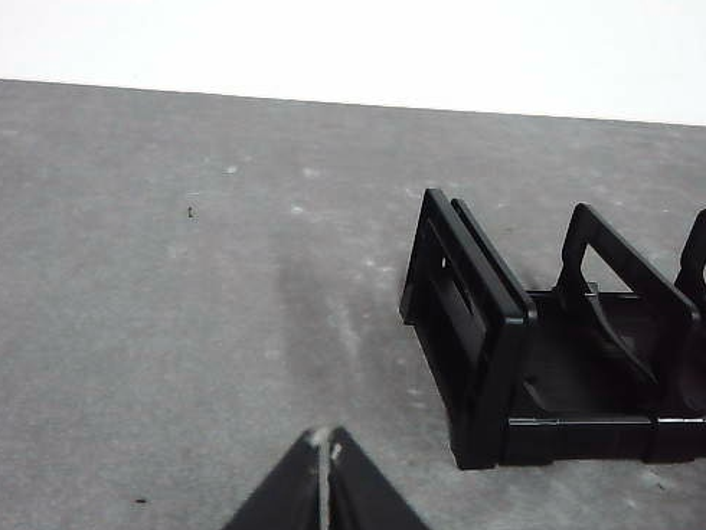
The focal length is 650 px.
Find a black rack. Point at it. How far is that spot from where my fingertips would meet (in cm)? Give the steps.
Where the fingertips would meet: at (330, 450), depth ≈ 12.3 cm
Black rack: at (651, 372), depth ≈ 29.7 cm
Ahead = object depth - fingertip depth = 29.7 - 12.3 = 17.4 cm
Right of the fingertips ≈ 14.6 cm
Down from the fingertips ≈ 0.6 cm
Total distance = sqrt(ahead^2 + right^2 + down^2) = sqrt(17.4^2 + 14.6^2 + 0.6^2) = 22.7 cm
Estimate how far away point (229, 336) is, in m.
0.345
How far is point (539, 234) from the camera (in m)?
0.490
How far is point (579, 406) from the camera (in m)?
0.321
